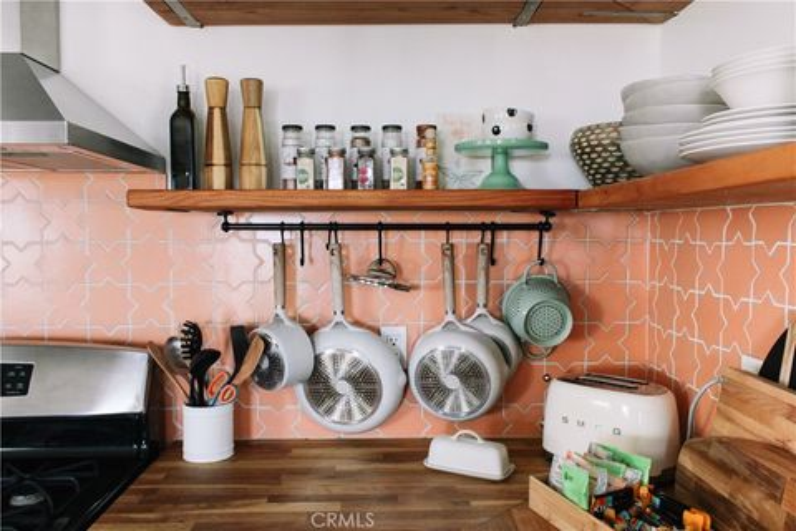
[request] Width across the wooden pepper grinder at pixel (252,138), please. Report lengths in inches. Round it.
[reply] 2
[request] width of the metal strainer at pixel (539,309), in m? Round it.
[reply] 0.16
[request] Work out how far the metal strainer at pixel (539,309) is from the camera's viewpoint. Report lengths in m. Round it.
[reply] 2.55
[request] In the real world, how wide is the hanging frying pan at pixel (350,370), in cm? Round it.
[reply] 26
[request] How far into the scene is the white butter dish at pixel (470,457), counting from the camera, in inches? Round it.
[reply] 96
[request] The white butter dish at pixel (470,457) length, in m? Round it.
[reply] 0.20
